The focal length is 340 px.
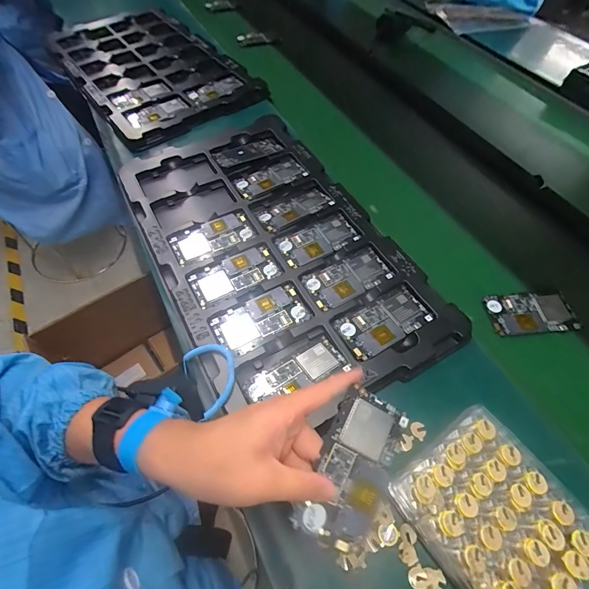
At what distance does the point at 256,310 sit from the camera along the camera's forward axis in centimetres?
47.3

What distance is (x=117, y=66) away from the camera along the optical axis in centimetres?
83.6

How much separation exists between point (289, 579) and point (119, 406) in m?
0.23

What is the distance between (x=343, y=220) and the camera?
1.810 ft

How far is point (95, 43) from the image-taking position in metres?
0.90

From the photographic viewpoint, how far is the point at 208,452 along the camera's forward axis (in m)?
0.26

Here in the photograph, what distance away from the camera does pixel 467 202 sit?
99.8 centimetres

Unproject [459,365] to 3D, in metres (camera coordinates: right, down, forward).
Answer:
(0.216, 0.092, 0.447)

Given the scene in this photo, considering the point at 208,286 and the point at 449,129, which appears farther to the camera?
the point at 449,129

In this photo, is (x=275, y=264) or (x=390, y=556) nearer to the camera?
(x=390, y=556)

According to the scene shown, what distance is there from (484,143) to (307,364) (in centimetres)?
84.2

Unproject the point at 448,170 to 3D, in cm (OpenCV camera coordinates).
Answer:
(44.0, -35.6, 98.1)

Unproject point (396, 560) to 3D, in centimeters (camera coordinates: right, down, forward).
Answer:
(10.1, 26.2, 33.7)

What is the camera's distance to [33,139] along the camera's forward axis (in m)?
0.91

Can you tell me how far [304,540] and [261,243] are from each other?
37.9 centimetres

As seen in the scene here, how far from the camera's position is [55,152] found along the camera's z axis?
93.3 cm

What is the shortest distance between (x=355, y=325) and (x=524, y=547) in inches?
10.69

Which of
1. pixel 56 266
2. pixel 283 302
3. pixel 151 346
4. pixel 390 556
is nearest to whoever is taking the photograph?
pixel 390 556

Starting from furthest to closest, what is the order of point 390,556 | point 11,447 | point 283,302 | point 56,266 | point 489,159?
point 56,266 → point 489,159 → point 283,302 → point 390,556 → point 11,447

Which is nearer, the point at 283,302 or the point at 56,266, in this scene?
the point at 283,302

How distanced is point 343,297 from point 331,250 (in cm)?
8.6

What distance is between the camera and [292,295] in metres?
0.49

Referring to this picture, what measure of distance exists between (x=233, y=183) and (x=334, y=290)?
27.3 centimetres
